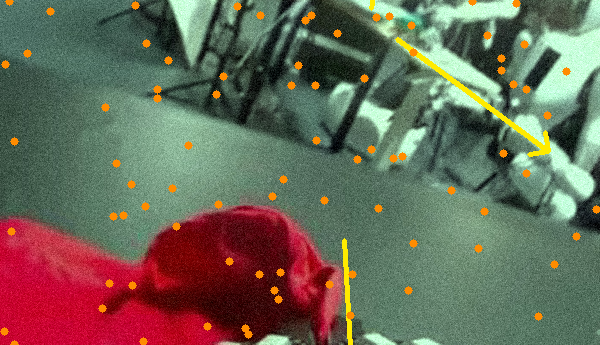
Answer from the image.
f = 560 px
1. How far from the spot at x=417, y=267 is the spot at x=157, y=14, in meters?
3.330
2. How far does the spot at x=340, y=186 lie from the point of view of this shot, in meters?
0.625
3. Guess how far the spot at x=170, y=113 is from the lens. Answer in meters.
0.597
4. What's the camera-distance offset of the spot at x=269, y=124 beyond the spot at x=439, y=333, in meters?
2.416
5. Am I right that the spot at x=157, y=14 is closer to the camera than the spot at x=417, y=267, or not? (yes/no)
No.
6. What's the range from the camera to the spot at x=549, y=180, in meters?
1.894
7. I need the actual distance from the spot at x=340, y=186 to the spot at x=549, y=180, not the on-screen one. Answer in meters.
1.501
